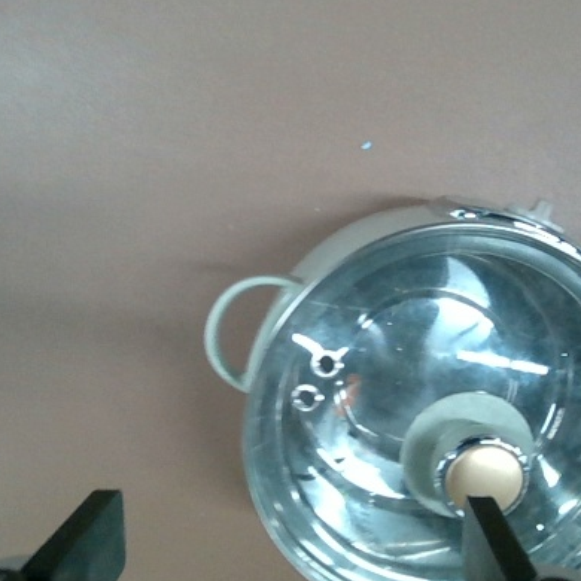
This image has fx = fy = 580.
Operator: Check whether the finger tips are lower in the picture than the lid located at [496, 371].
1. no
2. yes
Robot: 2
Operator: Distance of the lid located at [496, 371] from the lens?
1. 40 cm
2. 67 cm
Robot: 1
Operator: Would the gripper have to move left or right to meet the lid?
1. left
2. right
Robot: 2
